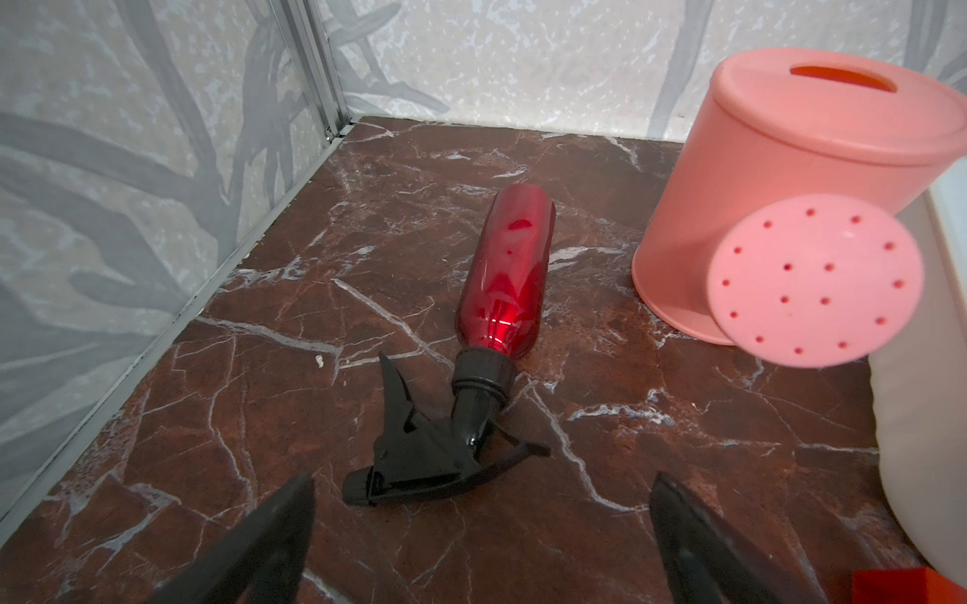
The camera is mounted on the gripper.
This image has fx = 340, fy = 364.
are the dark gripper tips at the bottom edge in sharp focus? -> No, they look blurry.
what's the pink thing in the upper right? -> It looks like a plastic watering can with a round sprinkler head.
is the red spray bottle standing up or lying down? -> It's lying down on its side.
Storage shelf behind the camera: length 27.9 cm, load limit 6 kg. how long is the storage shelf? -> The storage shelf is 27.9 cm long.
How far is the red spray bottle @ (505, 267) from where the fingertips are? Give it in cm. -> 11.7 cm
